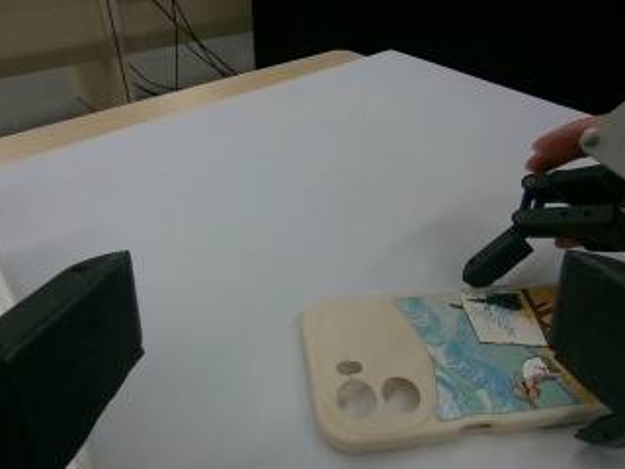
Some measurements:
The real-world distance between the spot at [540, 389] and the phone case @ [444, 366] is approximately 45 millimetres.
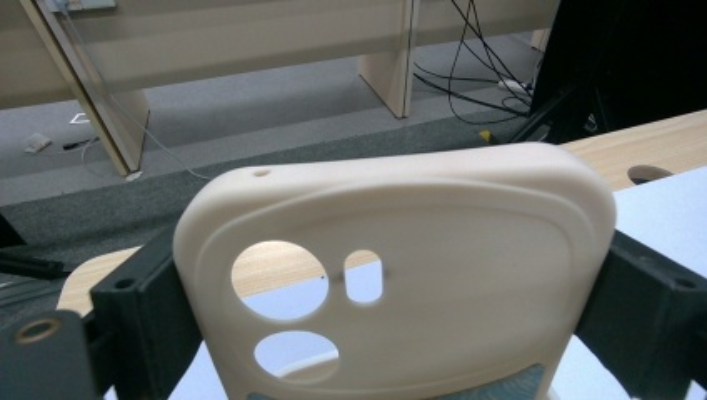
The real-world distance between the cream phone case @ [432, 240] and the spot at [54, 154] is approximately 2076 millimetres.
